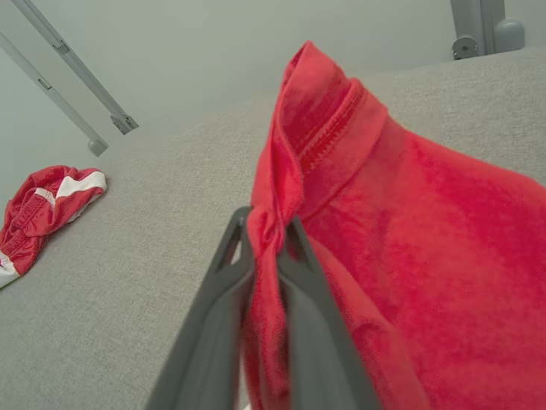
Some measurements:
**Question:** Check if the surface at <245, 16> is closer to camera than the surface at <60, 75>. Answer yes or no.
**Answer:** yes

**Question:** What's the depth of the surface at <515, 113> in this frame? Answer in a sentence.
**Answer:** It's roughly 25.9 cm from the lens.

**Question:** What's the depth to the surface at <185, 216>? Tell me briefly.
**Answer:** 35.1 cm, roughly.

